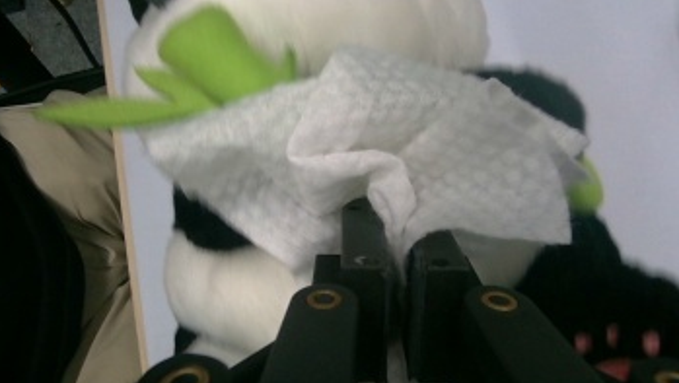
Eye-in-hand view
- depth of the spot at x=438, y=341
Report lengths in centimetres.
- 7.7 centimetres
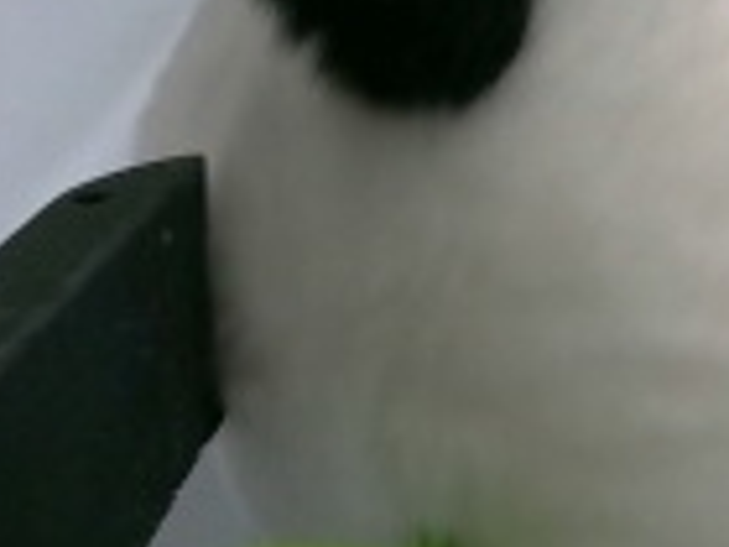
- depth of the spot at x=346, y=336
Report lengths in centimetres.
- 9.1 centimetres
